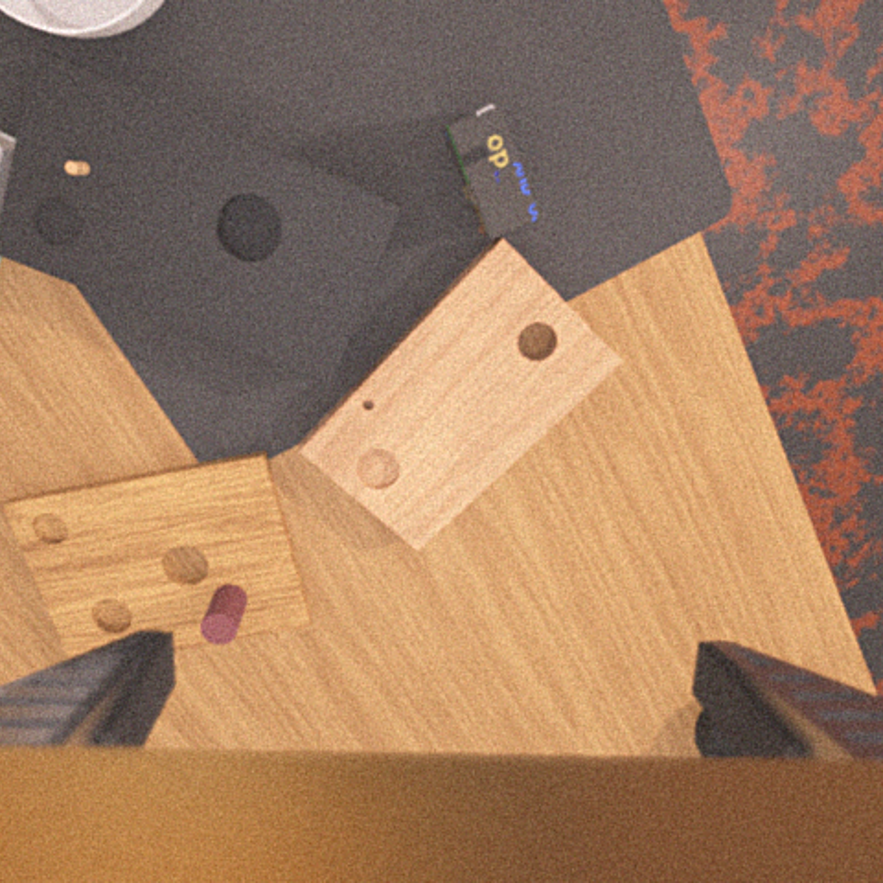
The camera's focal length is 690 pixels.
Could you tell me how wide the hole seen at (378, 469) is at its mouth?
Approx. 26 millimetres

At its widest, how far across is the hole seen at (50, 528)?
Approx. 22 millimetres

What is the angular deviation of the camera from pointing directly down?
Approx. 21 degrees

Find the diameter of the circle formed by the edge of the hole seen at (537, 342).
Approx. 22 millimetres

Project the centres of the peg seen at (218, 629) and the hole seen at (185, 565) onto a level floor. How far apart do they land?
Approx. 36 millimetres

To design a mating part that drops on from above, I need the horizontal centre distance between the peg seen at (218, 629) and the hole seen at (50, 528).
Approx. 119 millimetres

